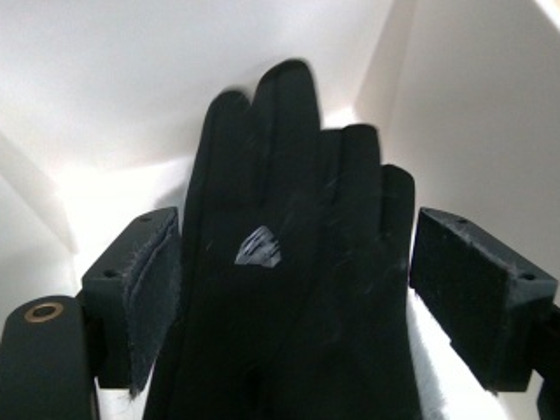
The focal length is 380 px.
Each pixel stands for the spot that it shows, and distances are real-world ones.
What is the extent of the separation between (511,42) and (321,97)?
12.0 cm

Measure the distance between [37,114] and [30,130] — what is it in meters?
0.01

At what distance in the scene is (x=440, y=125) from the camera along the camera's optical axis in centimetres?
21.1

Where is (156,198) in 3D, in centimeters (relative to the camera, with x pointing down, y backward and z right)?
(-0.7, -24.5, -8.1)

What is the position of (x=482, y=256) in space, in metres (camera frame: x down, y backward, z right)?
(0.009, -0.079, 0.041)

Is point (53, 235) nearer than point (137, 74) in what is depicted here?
No

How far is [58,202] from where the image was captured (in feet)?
0.76

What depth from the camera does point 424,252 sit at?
3.99 inches

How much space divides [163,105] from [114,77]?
3.4 centimetres

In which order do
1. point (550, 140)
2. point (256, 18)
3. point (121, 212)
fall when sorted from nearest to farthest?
point (550, 140), point (256, 18), point (121, 212)

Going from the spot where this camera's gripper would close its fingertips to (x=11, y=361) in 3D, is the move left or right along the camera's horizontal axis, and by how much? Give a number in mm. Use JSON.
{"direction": "left", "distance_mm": 44}

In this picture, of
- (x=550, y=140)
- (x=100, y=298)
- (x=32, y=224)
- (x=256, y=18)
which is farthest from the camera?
(x=32, y=224)

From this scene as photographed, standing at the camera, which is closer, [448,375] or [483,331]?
[483,331]

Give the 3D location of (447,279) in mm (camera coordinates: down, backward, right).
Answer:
(16, -91, 39)

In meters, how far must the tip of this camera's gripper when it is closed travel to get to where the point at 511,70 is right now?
0.12

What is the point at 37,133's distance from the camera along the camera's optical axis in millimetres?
198

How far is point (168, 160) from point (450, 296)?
0.21 metres

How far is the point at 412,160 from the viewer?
0.24m

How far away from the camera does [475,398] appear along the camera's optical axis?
0.700ft

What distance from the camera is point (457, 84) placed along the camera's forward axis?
19.1cm

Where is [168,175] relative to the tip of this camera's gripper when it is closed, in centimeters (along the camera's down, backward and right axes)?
(-3.0, -13.8, -7.9)

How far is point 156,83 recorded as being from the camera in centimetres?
19.7

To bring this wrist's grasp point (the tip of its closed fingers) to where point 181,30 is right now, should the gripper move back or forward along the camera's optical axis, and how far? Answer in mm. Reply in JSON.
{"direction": "forward", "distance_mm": 60}

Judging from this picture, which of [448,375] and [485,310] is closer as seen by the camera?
[485,310]

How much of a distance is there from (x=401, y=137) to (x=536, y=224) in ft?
0.32

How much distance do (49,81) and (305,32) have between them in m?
0.13

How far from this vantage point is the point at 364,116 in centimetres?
27.2
